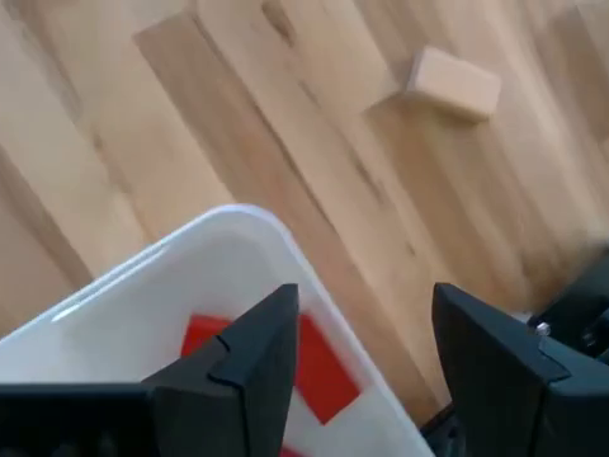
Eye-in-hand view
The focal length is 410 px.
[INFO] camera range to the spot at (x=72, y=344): 23.3 cm
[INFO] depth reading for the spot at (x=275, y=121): 25.8 cm
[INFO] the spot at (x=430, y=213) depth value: 28.0 cm
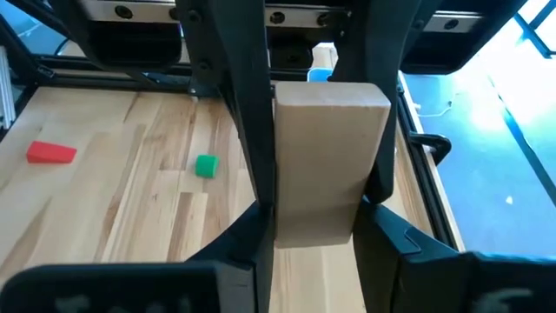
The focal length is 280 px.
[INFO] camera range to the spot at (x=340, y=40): 12.8 cm
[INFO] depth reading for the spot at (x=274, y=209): 9.3 cm
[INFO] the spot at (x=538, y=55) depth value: 237.5 cm
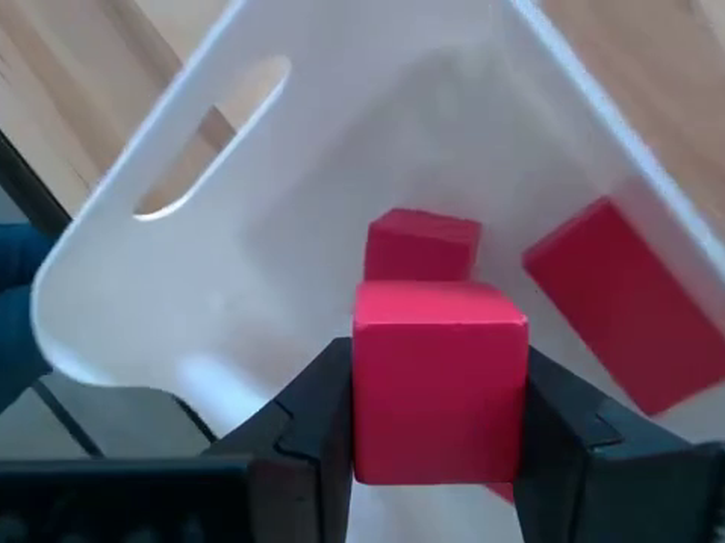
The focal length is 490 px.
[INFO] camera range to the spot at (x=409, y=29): 15.6 cm
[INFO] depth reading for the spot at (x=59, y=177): 22.3 cm
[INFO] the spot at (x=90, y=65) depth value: 20.0 cm
